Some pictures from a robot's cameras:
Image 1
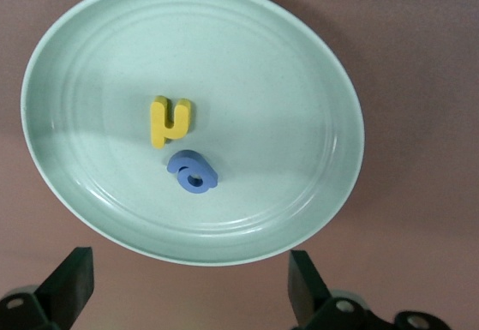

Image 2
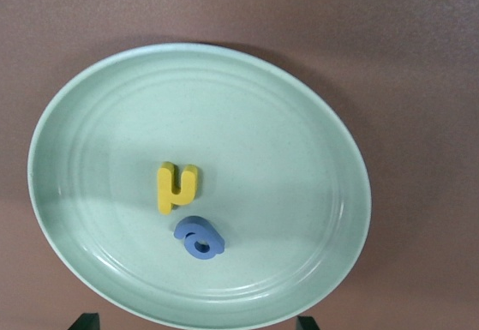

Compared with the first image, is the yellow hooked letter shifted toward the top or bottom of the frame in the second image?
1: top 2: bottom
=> 2: bottom
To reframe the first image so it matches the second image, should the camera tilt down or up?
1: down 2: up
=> 2: up
